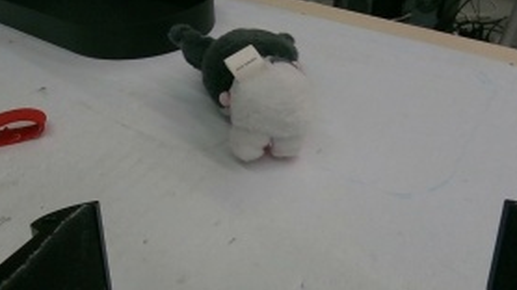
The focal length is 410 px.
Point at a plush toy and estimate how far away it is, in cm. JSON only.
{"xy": [265, 97], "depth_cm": 21.6}
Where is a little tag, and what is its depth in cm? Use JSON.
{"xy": [244, 62], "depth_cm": 21.7}
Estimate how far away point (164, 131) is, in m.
0.27
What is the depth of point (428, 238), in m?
0.20
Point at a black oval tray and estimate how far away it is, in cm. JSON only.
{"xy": [75, 2], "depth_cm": 45.6}
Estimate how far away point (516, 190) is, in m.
0.23
